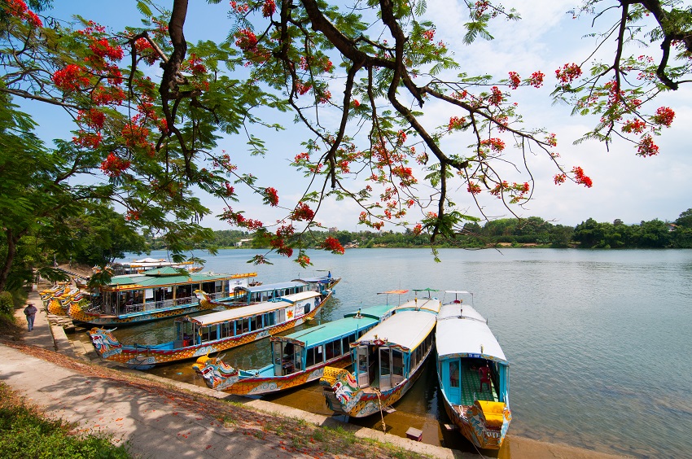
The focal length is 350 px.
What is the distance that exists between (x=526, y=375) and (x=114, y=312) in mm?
21041

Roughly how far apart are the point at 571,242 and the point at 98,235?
83824 mm

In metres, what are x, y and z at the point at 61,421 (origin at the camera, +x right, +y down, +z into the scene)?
(-4.11, 2.77, 5.02)

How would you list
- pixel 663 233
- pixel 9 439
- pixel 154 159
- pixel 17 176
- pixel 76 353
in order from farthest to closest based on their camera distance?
pixel 663 233
pixel 76 353
pixel 154 159
pixel 17 176
pixel 9 439

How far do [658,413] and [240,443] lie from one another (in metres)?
12.6

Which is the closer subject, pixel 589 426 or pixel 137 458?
pixel 137 458

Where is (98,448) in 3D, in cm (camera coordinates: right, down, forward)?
(-278, 245, 389)

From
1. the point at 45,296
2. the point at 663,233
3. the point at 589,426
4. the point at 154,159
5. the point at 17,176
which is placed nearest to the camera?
the point at 17,176

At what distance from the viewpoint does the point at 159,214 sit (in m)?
6.75

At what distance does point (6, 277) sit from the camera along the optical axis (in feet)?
23.7

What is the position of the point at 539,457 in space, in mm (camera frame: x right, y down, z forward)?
(4545, 5367, 8172)

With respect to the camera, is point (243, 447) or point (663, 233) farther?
point (663, 233)

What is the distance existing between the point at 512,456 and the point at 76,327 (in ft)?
69.0

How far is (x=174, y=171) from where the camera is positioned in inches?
275

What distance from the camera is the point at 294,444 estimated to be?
5.71m

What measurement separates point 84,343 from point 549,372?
64.7 ft

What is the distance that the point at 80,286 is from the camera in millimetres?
20891

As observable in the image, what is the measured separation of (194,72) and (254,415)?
275 inches

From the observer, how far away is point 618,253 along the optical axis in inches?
2504

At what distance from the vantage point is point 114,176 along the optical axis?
6.56 meters

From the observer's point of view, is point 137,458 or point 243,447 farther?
point 243,447

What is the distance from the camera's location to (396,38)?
3713mm

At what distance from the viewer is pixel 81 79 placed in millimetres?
5836
